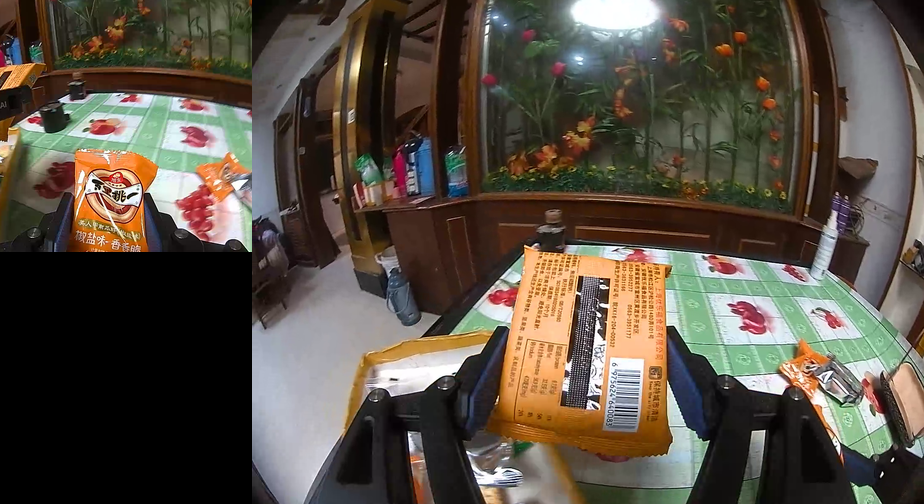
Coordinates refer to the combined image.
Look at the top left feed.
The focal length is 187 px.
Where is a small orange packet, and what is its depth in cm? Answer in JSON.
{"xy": [214, 179], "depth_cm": 23.5}
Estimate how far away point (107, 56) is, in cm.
123.4
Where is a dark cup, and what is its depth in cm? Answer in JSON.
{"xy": [53, 118], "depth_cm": 40.9}
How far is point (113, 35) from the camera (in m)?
1.115
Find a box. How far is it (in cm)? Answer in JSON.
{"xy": [8, 182], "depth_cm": 23.3}
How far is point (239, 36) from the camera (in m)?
0.847
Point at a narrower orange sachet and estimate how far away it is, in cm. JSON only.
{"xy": [111, 218], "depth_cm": 9.9}
